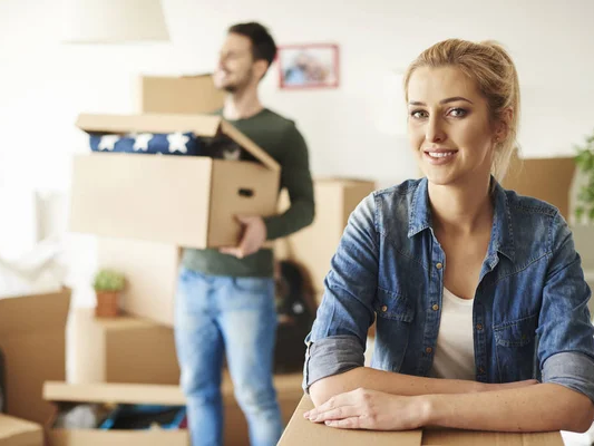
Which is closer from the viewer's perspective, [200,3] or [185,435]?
[185,435]

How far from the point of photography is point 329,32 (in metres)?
3.80

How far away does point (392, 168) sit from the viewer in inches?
150

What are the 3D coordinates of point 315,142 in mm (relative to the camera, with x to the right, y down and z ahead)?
(87, -370, 3845)

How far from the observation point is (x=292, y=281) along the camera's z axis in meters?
3.36

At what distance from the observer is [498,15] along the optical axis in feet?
12.2

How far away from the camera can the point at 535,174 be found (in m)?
2.25

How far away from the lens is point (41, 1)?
152 inches

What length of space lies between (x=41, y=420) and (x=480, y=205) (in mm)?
2188

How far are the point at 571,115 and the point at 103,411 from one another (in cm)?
234

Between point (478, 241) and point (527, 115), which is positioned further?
point (527, 115)

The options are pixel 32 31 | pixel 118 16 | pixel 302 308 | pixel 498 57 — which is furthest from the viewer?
pixel 32 31

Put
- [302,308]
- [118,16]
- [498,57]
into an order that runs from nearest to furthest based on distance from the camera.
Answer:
1. [498,57]
2. [118,16]
3. [302,308]

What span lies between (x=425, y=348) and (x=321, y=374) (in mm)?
181

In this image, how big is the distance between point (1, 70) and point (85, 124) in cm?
188

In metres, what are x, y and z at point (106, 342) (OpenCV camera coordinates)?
(-0.70, 0.44, 3.10)

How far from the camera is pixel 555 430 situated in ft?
3.57

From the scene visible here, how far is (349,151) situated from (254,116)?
1480mm

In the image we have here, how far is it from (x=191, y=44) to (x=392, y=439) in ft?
10.2

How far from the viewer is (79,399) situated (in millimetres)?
2730

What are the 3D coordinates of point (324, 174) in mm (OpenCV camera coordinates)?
(128, -223, 3864)

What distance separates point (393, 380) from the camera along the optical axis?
116 centimetres

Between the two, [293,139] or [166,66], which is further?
[166,66]
